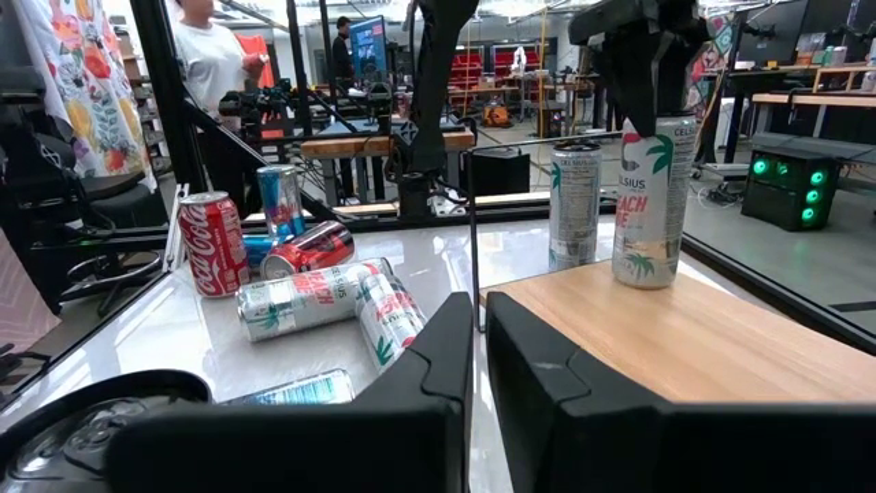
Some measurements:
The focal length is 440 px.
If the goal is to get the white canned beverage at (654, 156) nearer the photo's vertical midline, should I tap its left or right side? right
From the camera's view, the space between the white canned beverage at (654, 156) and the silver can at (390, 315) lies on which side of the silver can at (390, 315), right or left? right
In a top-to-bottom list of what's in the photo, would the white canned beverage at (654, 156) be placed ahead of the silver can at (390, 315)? yes
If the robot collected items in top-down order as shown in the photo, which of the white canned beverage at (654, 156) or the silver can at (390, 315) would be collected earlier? the white canned beverage
